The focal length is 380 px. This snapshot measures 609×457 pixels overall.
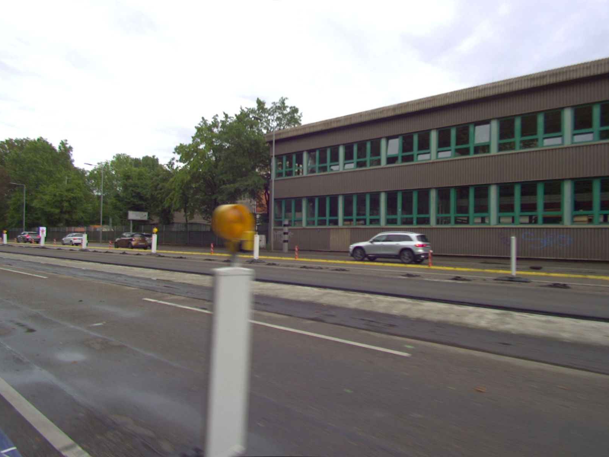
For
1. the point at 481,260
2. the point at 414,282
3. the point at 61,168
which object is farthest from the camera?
the point at 61,168

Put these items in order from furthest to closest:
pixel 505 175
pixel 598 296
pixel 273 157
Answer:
pixel 273 157 > pixel 505 175 > pixel 598 296

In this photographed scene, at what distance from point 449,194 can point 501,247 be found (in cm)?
595

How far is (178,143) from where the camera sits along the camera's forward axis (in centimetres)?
4263

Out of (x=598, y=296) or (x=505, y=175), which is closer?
(x=598, y=296)

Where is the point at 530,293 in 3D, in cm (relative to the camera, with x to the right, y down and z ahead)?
(458, 129, 806)

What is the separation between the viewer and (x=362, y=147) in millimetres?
34617

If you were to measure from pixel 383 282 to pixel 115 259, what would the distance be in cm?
1171

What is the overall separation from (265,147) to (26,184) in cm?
6407

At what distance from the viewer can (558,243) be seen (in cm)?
2194

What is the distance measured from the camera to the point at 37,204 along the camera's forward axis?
73.0 metres

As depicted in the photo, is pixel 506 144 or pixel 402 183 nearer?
pixel 506 144

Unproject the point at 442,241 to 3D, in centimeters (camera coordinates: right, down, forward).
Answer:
(722, 66, 2047)

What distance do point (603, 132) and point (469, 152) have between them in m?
6.46

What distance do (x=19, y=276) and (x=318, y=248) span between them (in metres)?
22.2

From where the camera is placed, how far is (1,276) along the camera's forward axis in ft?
31.2

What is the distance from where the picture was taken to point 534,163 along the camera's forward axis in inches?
891

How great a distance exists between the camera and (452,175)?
82.9 feet

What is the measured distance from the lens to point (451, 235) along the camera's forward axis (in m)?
25.2

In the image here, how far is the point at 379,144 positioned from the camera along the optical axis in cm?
3516

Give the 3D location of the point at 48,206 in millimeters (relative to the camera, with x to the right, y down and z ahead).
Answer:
(-46274, -3769, 65757)

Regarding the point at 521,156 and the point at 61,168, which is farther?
the point at 61,168

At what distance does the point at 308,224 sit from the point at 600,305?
84.0 ft
